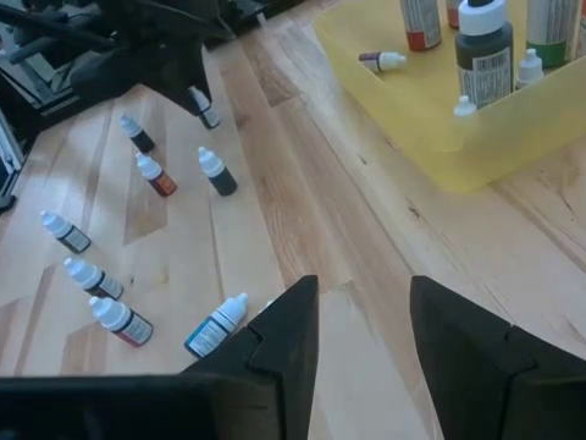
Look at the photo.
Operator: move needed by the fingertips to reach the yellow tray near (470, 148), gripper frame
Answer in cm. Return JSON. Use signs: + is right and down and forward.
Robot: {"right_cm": 7.5, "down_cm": -1.3, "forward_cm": 14.4}
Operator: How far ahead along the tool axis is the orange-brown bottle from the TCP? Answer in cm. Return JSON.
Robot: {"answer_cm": 27.1}
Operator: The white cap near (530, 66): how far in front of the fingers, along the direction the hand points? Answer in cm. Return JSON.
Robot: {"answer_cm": 19.6}
